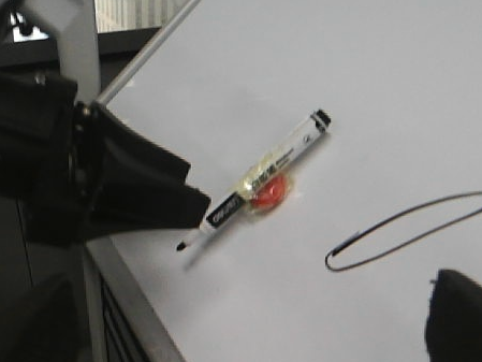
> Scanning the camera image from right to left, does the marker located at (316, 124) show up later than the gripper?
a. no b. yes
a.
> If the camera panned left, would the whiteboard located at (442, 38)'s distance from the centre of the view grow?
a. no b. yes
b.
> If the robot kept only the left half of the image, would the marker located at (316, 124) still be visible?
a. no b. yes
a.
